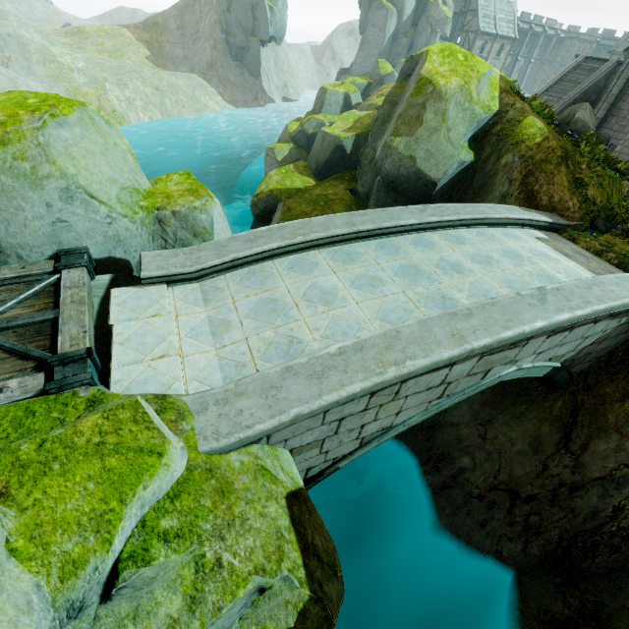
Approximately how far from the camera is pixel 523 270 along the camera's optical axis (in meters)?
6.30

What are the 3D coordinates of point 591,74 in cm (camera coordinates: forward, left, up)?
(2502, -2201, 1911)

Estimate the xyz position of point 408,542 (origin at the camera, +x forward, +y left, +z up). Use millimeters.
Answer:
(10180, -3038, -7364)

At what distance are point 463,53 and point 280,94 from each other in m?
57.4

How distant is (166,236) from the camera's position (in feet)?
20.7

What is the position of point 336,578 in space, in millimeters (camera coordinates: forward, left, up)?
(3602, -253, -3022)

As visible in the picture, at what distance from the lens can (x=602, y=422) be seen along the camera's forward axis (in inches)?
330

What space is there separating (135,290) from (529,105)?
13519 mm

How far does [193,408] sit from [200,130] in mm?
49004

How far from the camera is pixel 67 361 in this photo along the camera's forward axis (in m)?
3.81

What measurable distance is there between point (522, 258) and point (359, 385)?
5.36m

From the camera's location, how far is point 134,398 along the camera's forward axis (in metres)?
3.03

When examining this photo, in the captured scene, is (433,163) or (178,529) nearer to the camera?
(178,529)

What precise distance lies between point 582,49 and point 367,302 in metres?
91.5

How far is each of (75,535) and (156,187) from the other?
21.2 ft

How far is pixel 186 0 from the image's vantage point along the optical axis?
50.6 m

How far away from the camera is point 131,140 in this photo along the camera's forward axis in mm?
35875

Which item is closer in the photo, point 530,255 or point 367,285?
point 367,285

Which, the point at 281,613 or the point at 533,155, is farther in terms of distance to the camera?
the point at 533,155

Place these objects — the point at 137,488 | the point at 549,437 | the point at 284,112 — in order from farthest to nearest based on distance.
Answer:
the point at 284,112, the point at 549,437, the point at 137,488

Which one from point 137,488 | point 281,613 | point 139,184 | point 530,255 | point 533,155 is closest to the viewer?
point 137,488

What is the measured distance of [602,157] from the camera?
9.88 metres

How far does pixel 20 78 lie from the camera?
29.3m
